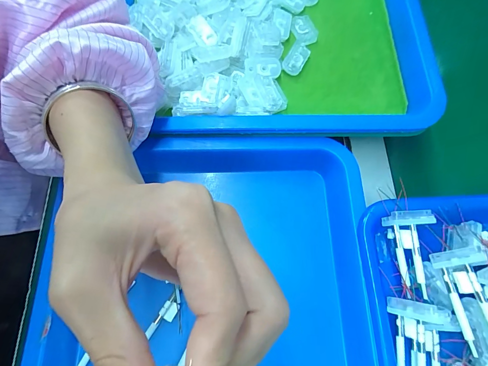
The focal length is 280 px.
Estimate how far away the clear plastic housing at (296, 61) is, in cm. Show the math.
Opposite edges: (304, 44), (287, 73)
Physical size ≈ 3.6 cm
Size in pixels = √((304 − 287)² + (73 − 44)²) = 34 px
Distance = focal length × physical size ÷ size in pixels = 280 × 3.6 ÷ 34 = 29.6 cm
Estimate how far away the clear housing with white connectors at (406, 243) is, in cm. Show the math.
Opposite edges: (425, 210), (425, 300)
Physical size ≈ 7.1 cm
Size in pixels = 300 − 210 = 90 px
Distance = focal length × physical size ÷ size in pixels = 280 × 7.1 ÷ 90 = 22.1 cm
